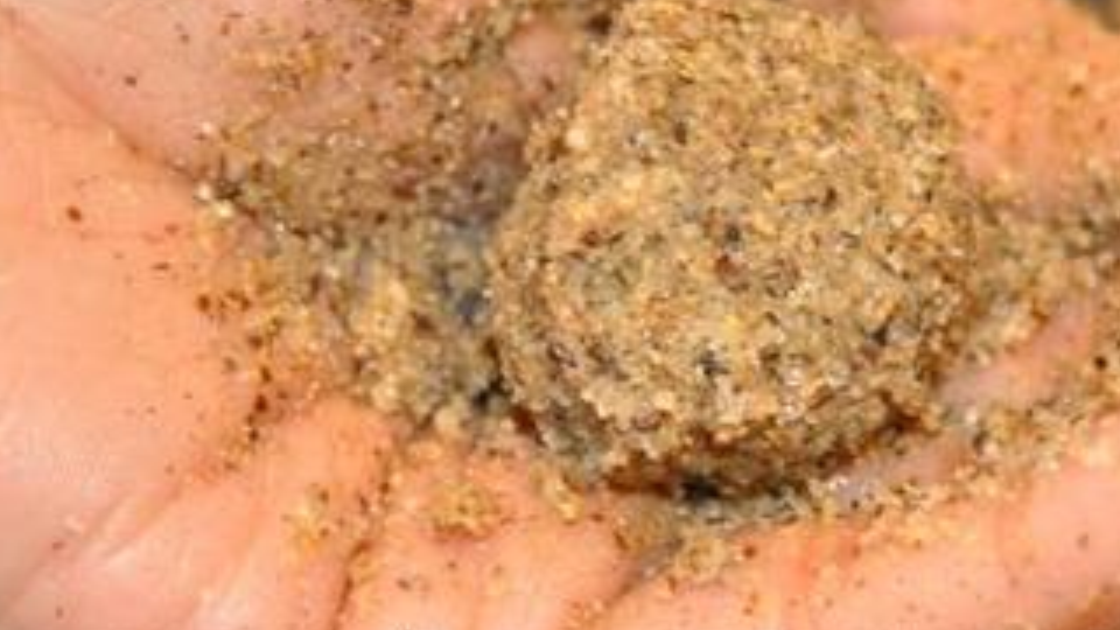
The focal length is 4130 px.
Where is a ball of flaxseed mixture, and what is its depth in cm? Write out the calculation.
Position in the image: (733, 246)
Edges: (589, 477), (869, 33)
Span in pixels = √((869 - 589)² + (477 - 33)²) = 525 px
Physical span ≈ 4.0 cm
Depth = focal length × physical span / span in pixels = 4130 × 4.0 / 525 = 31.5 cm
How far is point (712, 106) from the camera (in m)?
0.318
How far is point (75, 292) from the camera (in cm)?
31.0
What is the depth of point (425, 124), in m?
0.333
